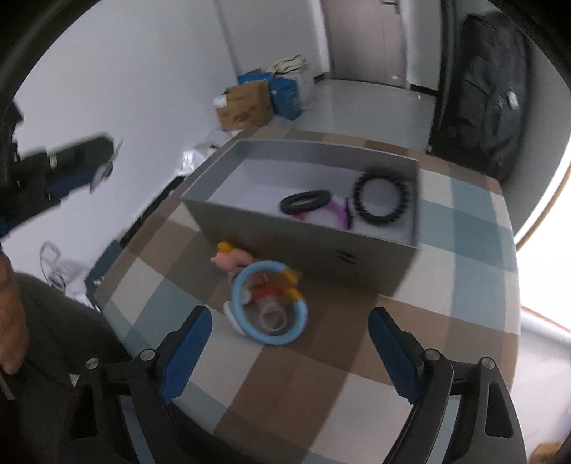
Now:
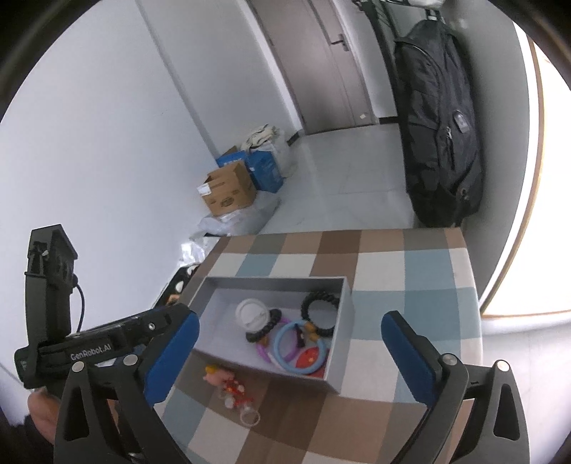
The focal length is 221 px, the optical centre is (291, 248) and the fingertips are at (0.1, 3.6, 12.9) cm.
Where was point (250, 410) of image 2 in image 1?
[274, 307]
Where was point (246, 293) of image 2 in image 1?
[283, 165]
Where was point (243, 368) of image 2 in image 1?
[281, 222]
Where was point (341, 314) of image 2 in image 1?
[421, 190]
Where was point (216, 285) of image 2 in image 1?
[247, 155]
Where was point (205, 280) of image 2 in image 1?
[235, 145]
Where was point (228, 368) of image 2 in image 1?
[246, 247]
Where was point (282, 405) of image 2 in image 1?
[320, 304]
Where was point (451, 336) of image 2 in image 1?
[495, 262]
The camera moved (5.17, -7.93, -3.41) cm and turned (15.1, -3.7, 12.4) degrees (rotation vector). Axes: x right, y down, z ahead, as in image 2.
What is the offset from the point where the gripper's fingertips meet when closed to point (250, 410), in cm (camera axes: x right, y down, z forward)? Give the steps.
In image 1: (274, 307)
Lens distortion: too large to triangulate
Depth by eye ≈ 17.8 cm
Right of the camera ≈ -4.1 cm
Down from the camera ≈ 16.6 cm
From the fingertips = (right, down, depth) - fingertips = (-4.1, 16.6, 17.8) - (0.1, 3.6, 12.9) = (-4.2, 13.0, 4.9) cm
Would closing now pinch that exact spot? no
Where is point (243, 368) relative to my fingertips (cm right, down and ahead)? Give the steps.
In image 1: (281, 222)
Lens distortion: too large to triangulate
Depth by eye ≈ 17.2 cm
Right of the camera ≈ -4.2 cm
Down from the camera ≈ 10.6 cm
From the fingertips = (right, down, depth) - fingertips = (-4.2, 10.6, 17.2) - (0.1, 3.6, 12.9) = (-4.3, 7.0, 4.3) cm
Would closing now pinch that exact spot? no
